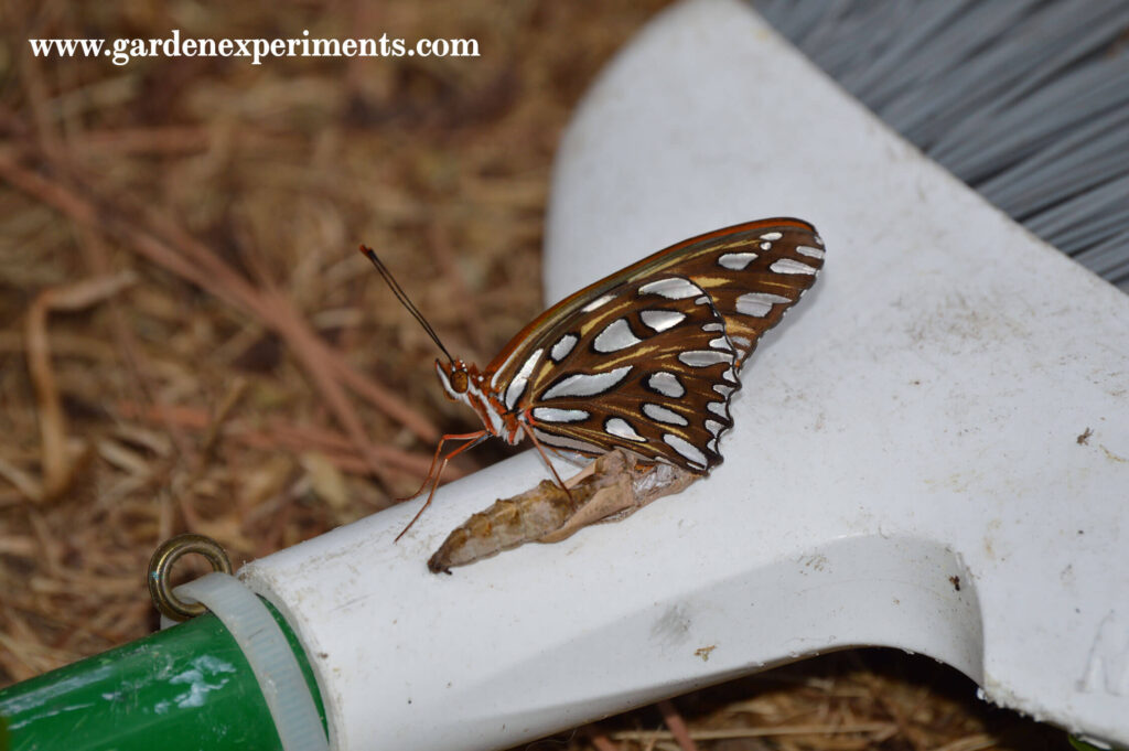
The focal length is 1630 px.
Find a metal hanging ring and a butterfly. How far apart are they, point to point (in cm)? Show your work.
Metal hanging ring: pixel (167, 568), depth ≈ 17.3 cm
Butterfly: pixel (636, 350), depth ≈ 18.3 cm
Gap across the image ≈ 5.6 cm
Depth gap = 18.3 - 17.3 = 1.0 cm
Distance = √(gap across the image² + depth gap²) = √(5.6² + 1.0²) = 5.7 cm
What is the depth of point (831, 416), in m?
0.181
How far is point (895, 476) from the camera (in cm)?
17.6
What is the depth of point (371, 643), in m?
0.167
